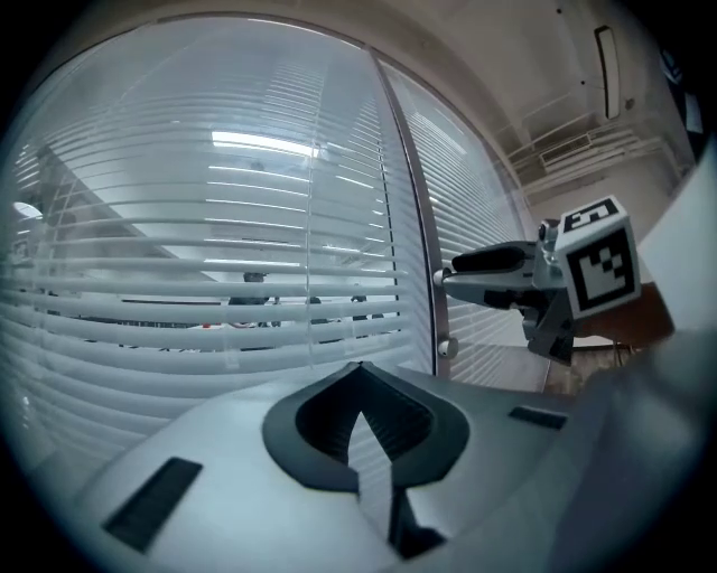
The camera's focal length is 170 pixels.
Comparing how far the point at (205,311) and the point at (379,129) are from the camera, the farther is the point at (379,129).
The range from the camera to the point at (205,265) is 11 cm.
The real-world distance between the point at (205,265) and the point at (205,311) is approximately 4 cm.
